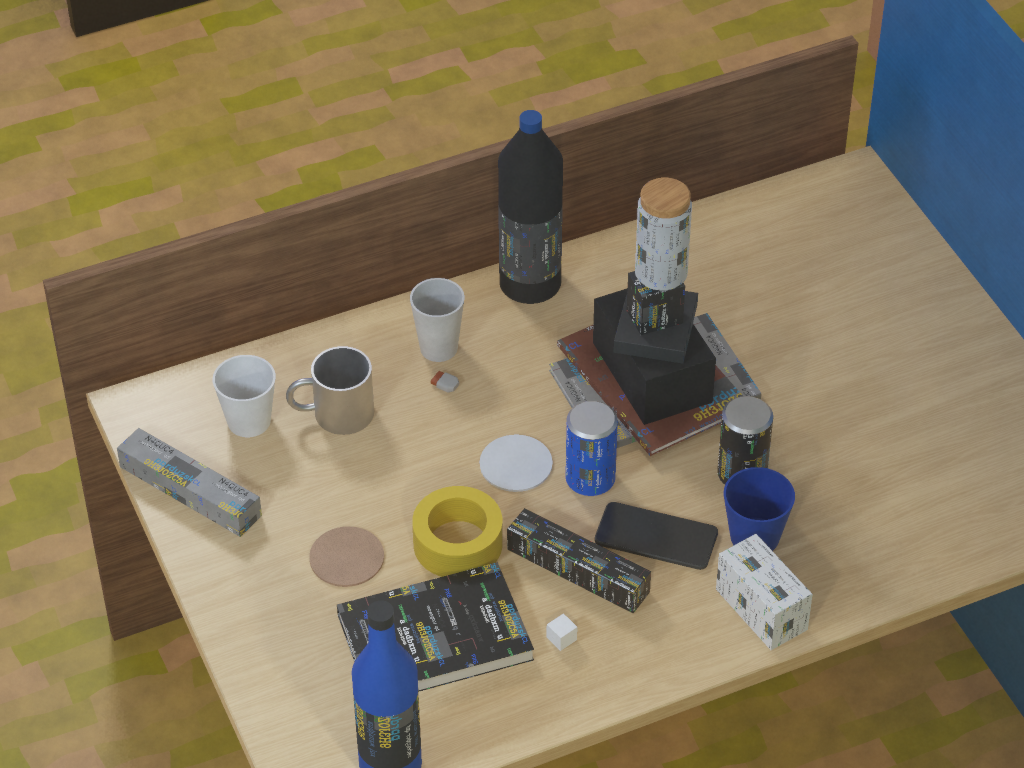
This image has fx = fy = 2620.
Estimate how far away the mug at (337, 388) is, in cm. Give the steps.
Real span ≈ 10.7 cm
Edges: (312, 366), (371, 420)
Span in pixels = √((371 - 312)² + (420 - 366)²) = 80 px
Distance from the camera = focal length × real span / span in pixels = 2620 × 10.7 / 80 = 350.4 cm
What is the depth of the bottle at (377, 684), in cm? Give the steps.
Real span ≈ 7.3 cm
Edges: (353, 686), (417, 683)
Span in pixels = √((417 - 353)² + (686 - 683)²) = 64 px
Distance from the camera = focal length × real span / span in pixels = 2620 × 7.3 / 64 = 298.8 cm
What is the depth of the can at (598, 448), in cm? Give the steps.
Real span ≈ 6.5 cm
Edges: (566, 448), (616, 448)
Span in pixels = 616 - 566 = 50 px
Distance from the camera = focal length × real span / span in pixels = 2620 × 6.5 / 50 = 340.6 cm
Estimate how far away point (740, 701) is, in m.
4.048
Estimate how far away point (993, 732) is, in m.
4.008
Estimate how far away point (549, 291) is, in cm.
368.4
